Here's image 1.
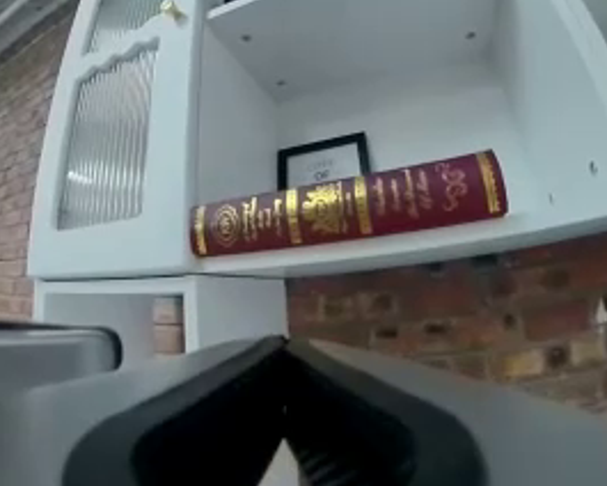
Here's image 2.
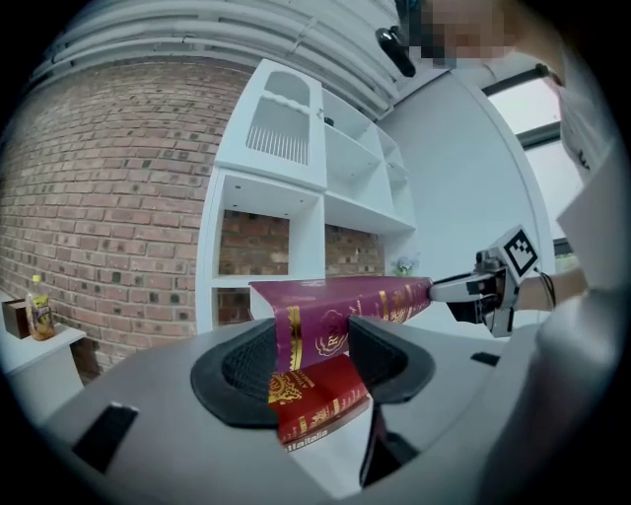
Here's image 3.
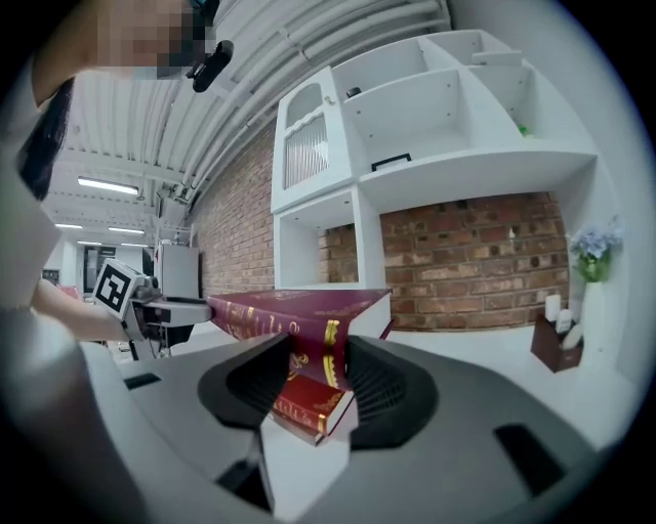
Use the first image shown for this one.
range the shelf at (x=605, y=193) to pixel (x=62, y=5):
196.4 centimetres.
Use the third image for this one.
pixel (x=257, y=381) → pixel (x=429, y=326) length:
61.8 centimetres.
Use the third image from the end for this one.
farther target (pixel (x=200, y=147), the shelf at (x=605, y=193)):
Pixel (x=200, y=147).
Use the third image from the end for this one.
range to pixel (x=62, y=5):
117.5 centimetres.
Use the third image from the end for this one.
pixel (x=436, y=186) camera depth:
24.7 centimetres.
